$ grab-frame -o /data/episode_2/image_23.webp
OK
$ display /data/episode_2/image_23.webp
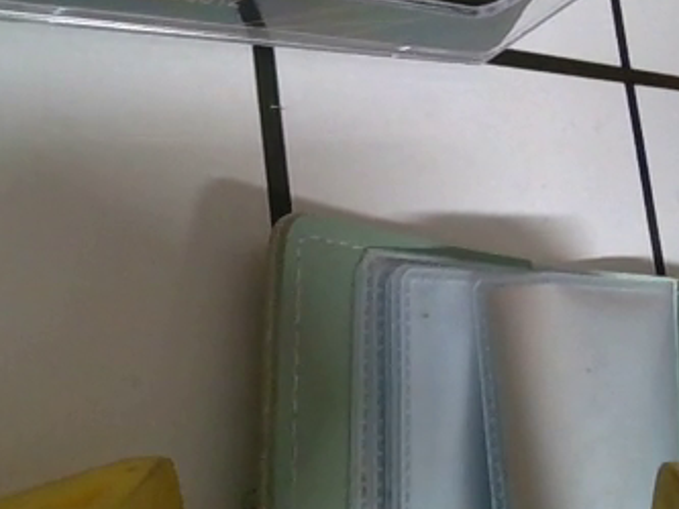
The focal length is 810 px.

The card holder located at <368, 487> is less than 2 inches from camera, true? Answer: no
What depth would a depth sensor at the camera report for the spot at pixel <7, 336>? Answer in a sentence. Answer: The camera is separated from the spot at pixel <7, 336> by 3.9 inches.
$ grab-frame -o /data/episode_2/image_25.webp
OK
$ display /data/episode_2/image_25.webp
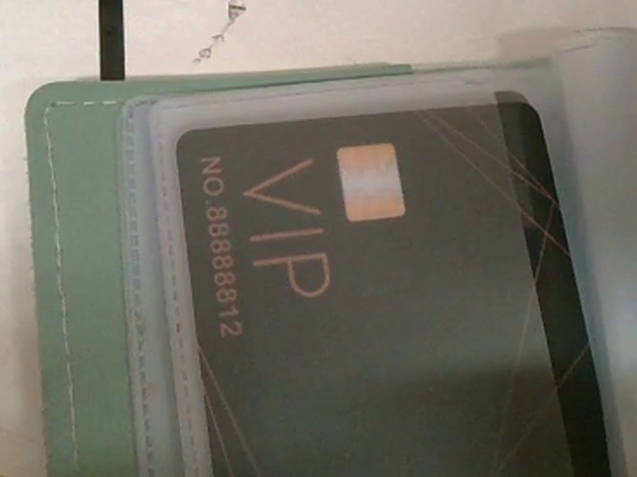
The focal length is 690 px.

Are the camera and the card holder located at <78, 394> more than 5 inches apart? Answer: no
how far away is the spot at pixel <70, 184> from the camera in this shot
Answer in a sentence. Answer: From where the picture was taken, the spot at pixel <70, 184> is about 4.0 inches away.
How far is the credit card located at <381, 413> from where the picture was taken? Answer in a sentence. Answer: Measured from the camera, the credit card located at <381, 413> is 3.5 inches away.
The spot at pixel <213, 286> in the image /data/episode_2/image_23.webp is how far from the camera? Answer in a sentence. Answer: Along the camera's viewing axis, the spot at pixel <213, 286> in the image /data/episode_2/image_23.webp is 4.5 inches out.
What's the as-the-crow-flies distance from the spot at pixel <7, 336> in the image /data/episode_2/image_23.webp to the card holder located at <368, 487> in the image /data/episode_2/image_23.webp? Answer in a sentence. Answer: The segment joining the spot at pixel <7, 336> in the image /data/episode_2/image_23.webp and the card holder located at <368, 487> in the image /data/episode_2/image_23.webp has a length of 2.0 inches.
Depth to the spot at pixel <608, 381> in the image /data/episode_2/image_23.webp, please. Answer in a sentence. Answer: Judging by eye, the spot at pixel <608, 381> in the image /data/episode_2/image_23.webp is 5.1 inches from the camera.
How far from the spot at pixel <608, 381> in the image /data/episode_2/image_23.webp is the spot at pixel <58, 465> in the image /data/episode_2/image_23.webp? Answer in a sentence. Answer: The distance of the spot at pixel <58, 465> in the image /data/episode_2/image_23.webp from the spot at pixel <608, 381> in the image /data/episode_2/image_23.webp is about 3.3 inches.
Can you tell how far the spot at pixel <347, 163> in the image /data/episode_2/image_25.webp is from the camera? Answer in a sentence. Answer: The spot at pixel <347, 163> in the image /data/episode_2/image_25.webp is at a depth of 3.8 inches.
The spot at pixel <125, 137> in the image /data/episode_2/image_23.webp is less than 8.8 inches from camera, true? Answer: yes
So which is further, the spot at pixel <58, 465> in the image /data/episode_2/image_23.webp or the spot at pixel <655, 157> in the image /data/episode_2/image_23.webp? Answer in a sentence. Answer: When the spot at pixel <58, 465> in the image /data/episode_2/image_23.webp and the spot at pixel <655, 157> in the image /data/episode_2/image_23.webp are compared by camera distance, the farther is the spot at pixel <655, 157> in the image /data/episode_2/image_23.webp.
